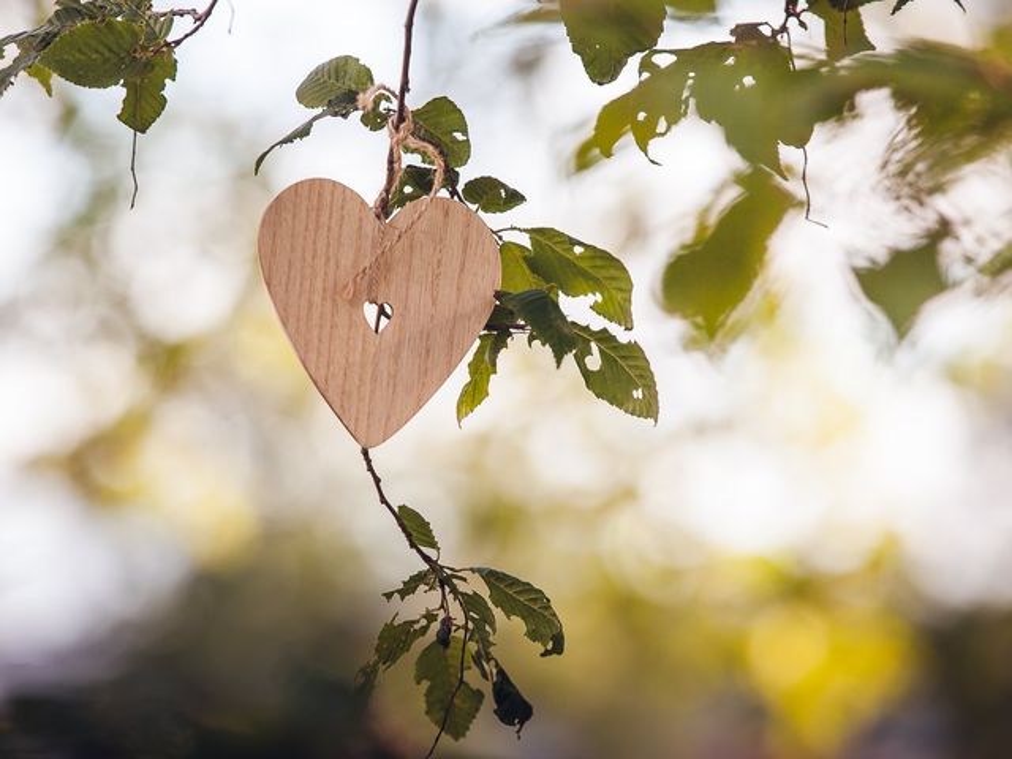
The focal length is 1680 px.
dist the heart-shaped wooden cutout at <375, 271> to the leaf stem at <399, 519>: 9.4 cm
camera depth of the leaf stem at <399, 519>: 63.3 cm
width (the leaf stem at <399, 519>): 0.3 cm
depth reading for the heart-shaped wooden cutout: 62.4 cm
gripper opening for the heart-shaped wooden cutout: 8.3 cm
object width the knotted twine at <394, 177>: 2.1 cm
